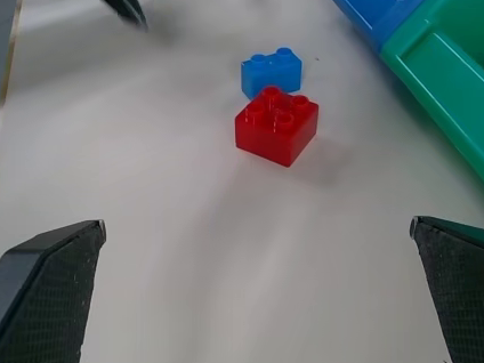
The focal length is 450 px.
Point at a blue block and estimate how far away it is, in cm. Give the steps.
Location: (271, 72)
Edge pixels: (241, 77), (301, 67)
Apparent span = sqrt((301 - 241)^2 + (77 - 67)^2) = 61 px
Real span: about 3.4 cm
Distance = focal length * real span / apparent span = 450 * 3.4 / 61 = 25.1 cm
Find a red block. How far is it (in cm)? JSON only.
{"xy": [277, 127], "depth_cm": 21.2}
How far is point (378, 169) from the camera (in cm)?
22.5
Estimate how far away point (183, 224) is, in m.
0.21
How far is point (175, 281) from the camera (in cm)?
18.9
